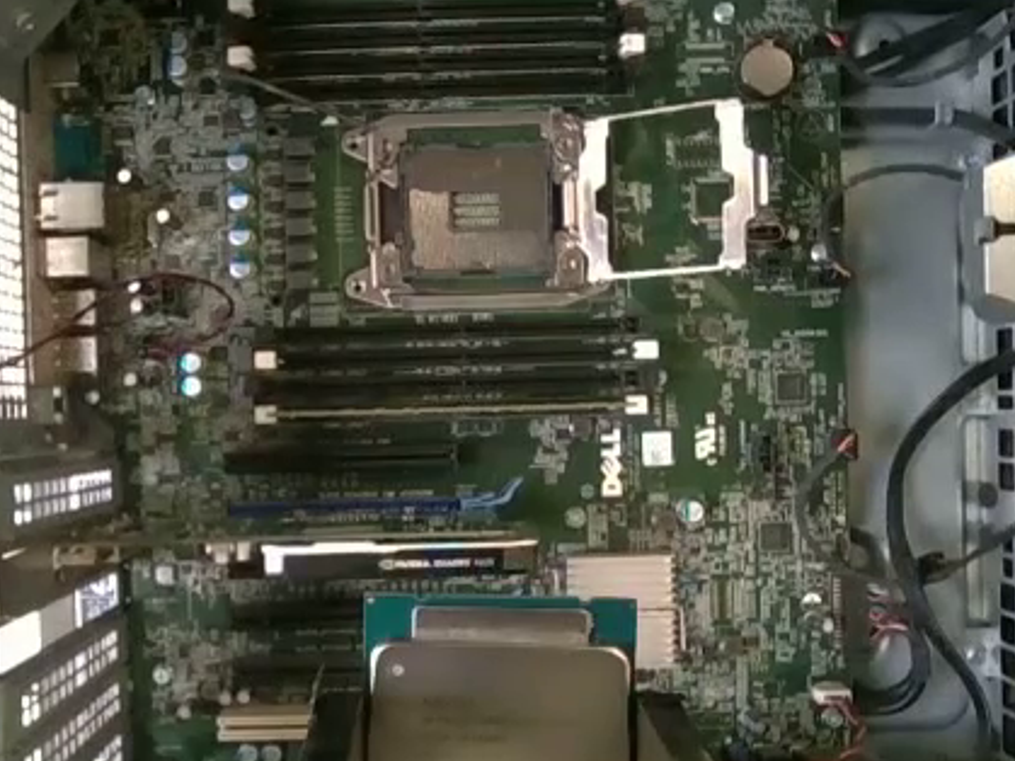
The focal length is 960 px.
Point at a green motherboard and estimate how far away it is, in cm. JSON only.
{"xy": [507, 340], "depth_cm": 37.4}
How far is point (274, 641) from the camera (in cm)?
37.9
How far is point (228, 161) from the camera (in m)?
0.367
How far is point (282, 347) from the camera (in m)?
0.368
